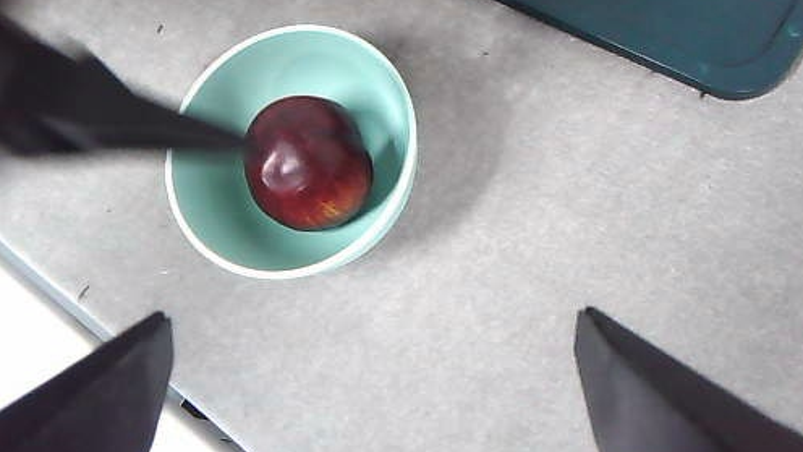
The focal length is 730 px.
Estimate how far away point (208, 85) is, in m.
0.35
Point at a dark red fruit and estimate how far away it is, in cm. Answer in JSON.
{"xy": [308, 164], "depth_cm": 31.8}
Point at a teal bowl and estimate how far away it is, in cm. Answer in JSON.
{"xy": [322, 62], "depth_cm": 35.4}
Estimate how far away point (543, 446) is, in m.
0.31
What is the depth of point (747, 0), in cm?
34.0
